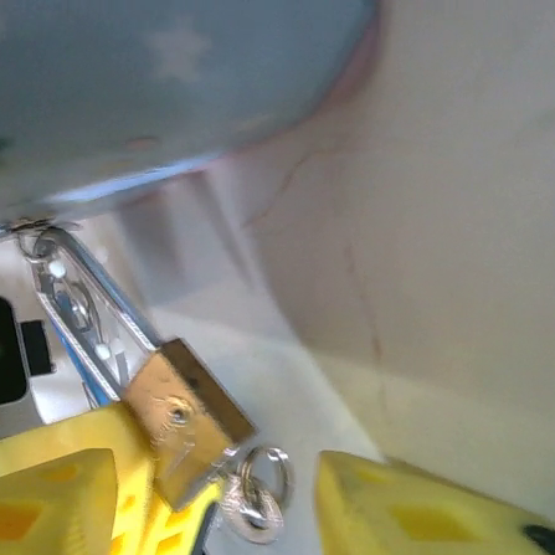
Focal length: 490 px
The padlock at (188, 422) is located 0.012m from the end effector's fingertips.
